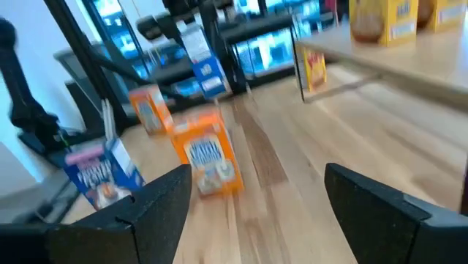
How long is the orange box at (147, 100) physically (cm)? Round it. about 13 cm
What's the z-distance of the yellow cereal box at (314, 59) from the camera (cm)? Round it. about 60 cm
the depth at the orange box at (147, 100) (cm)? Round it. about 60 cm
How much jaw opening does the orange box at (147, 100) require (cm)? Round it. about 8 cm
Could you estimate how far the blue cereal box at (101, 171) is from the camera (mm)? about 343 mm
